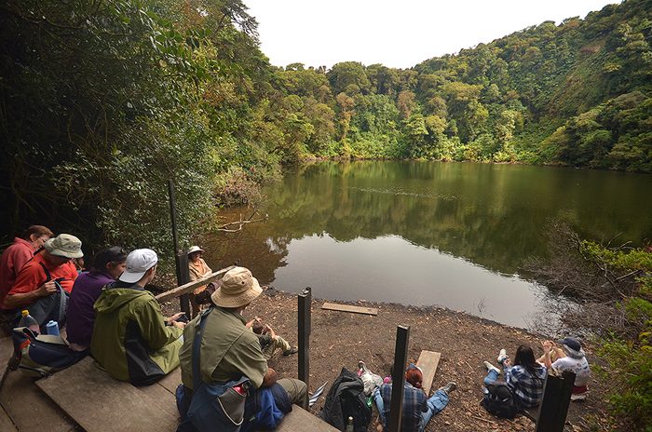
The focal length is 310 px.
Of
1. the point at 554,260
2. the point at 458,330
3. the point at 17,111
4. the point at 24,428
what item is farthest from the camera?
the point at 554,260

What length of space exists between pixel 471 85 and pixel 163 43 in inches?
2920

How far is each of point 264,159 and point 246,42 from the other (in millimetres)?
8002

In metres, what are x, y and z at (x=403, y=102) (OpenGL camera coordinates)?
(15.98, 23.25, -63.88)

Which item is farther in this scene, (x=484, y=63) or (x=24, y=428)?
(x=484, y=63)

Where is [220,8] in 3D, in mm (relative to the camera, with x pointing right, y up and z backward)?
(-6232, 12216, -18328)

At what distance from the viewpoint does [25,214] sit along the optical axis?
4.65 meters

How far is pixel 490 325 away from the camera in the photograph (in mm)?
7043

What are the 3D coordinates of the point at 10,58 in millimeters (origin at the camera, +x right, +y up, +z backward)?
(-3688, 1847, -3637)

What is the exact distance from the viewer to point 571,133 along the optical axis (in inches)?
1470

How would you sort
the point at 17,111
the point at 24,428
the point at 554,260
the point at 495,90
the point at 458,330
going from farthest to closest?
the point at 495,90 > the point at 554,260 > the point at 458,330 > the point at 17,111 > the point at 24,428

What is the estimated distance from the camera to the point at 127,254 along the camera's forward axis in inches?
113

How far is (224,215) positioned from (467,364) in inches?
471

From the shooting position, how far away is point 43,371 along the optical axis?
2570 mm

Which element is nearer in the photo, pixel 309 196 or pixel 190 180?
pixel 190 180

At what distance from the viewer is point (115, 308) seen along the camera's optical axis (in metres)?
2.31

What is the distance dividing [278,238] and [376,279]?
482 centimetres

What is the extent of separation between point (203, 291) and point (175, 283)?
3197 millimetres

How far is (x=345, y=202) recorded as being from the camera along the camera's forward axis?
2028 centimetres

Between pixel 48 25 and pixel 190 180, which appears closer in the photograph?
pixel 48 25

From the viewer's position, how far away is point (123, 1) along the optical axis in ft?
10.7

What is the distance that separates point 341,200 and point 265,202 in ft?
17.2

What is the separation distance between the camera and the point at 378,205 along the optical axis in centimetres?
1972
